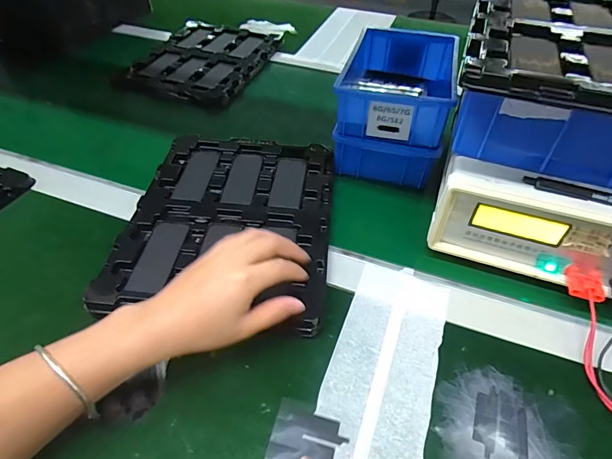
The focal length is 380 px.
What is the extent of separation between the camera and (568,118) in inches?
12.58

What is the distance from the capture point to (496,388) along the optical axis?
323 mm

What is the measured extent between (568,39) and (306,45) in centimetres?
54.8

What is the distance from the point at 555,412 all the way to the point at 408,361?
119mm

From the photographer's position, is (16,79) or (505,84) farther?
(16,79)

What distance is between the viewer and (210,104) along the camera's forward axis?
63.7cm

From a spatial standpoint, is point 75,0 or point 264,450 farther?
point 75,0

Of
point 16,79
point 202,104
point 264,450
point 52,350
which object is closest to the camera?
point 52,350

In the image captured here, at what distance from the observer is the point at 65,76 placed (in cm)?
83.2

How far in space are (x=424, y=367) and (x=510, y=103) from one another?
239 millimetres

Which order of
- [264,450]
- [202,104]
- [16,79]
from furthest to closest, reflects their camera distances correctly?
[16,79], [202,104], [264,450]

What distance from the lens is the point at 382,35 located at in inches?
21.60

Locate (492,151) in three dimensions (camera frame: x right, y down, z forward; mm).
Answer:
(174, -73, 360)

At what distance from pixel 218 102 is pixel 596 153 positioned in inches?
20.42

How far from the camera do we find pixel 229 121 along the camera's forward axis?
60.6 cm

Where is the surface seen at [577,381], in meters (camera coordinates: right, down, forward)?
(0.230, 0.129, 0.326)

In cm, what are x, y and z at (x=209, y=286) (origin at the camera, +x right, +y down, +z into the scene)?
(-7.2, 4.2, 28.6)

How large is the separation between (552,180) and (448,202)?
9.0 centimetres

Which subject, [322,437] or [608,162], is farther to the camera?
[608,162]

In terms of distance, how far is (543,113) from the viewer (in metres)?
0.329

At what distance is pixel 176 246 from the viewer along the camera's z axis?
0.401m

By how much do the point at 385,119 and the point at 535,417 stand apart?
319 mm

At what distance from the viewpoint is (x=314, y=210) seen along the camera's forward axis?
1.441 feet
